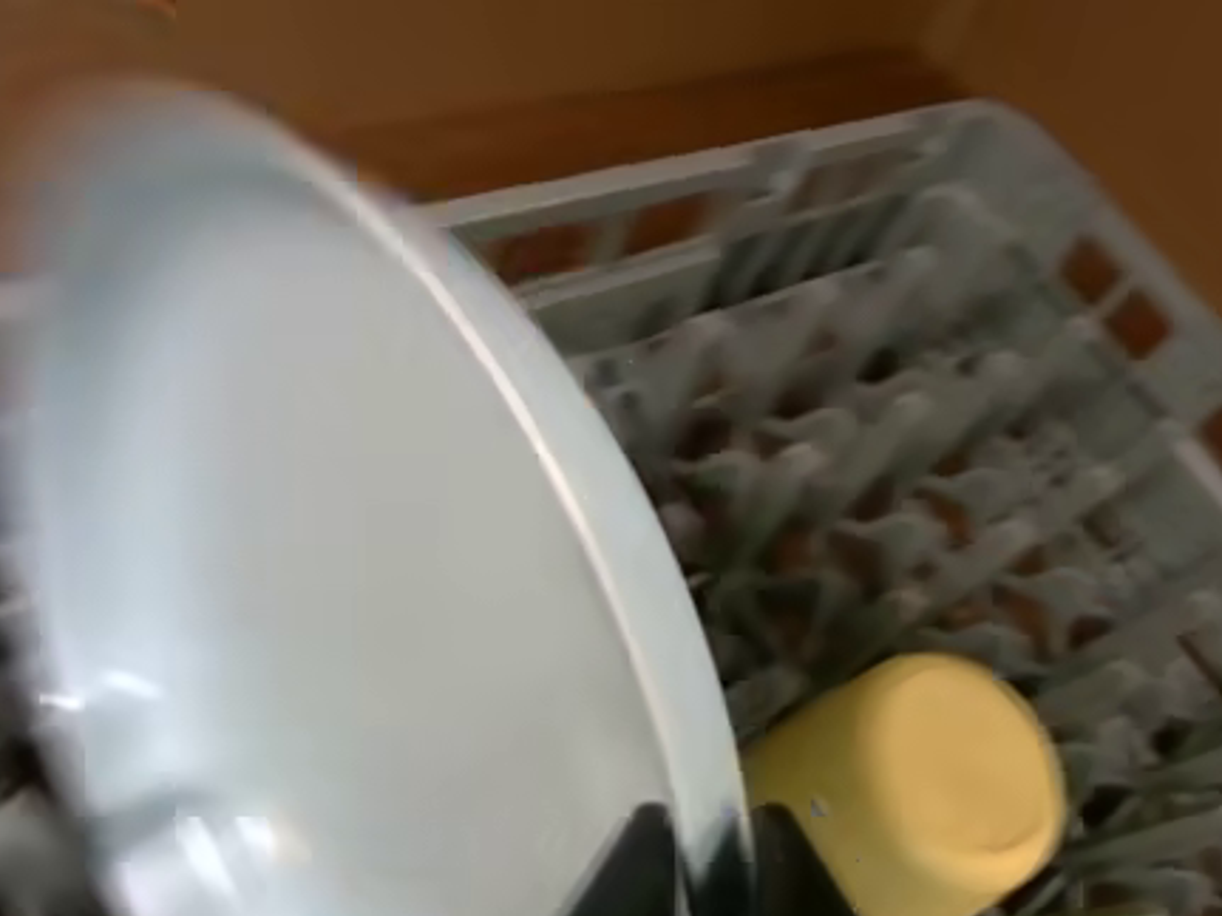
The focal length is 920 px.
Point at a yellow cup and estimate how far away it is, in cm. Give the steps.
Location: (911, 767)
Endpoints: (843, 687), (992, 900)
Apparent size = √((992 − 843)² + (900 − 687)²) = 260 px
Real size ≈ 5.6 cm
Depth = focal length × real size / apparent size = 920 × 5.6 / 260 = 19.8 cm
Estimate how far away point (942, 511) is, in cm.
39.6
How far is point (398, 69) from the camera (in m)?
0.372
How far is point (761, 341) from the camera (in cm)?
35.8
